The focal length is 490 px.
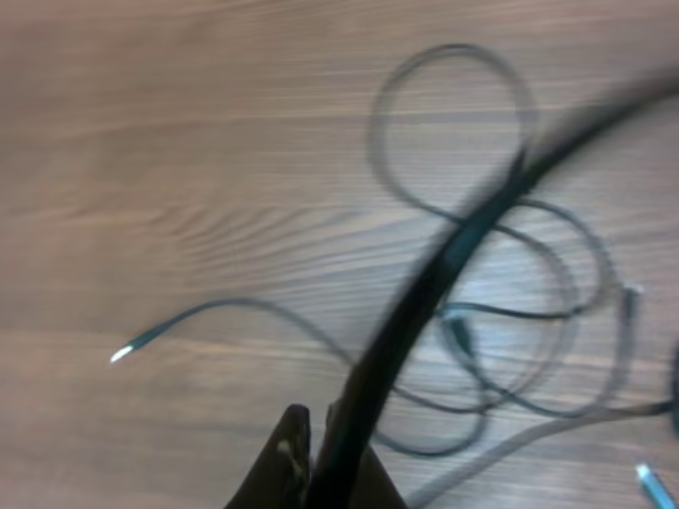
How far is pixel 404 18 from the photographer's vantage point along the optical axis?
0.47m

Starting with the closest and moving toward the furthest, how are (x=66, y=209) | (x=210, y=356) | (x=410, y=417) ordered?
(x=410, y=417) → (x=210, y=356) → (x=66, y=209)

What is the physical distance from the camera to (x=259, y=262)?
1.448 feet

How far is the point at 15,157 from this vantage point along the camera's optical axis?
48.9 cm

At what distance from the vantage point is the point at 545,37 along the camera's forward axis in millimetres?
450

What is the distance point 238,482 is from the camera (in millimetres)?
409

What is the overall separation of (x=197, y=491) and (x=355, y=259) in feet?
0.80

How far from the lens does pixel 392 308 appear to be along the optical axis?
1.383 feet

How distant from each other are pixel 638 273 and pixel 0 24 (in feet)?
2.25

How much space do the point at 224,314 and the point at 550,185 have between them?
0.31 meters

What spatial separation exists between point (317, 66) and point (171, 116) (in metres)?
0.15

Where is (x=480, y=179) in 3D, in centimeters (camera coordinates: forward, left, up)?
(43.3, -12.4, 6.7)

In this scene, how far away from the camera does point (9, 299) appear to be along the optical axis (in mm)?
462

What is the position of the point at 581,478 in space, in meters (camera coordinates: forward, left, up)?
(0.383, -0.191, -0.178)

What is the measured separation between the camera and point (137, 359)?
0.44m

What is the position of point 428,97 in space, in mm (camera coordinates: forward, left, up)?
(452, -82, 145)

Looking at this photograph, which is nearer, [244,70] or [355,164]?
[355,164]

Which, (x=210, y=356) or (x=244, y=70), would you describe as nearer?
(x=210, y=356)

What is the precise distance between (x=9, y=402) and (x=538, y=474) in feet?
1.56

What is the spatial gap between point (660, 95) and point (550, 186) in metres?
0.13

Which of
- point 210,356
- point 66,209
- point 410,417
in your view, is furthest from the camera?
point 66,209

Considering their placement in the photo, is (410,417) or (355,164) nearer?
(410,417)

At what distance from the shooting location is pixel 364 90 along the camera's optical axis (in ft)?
1.51
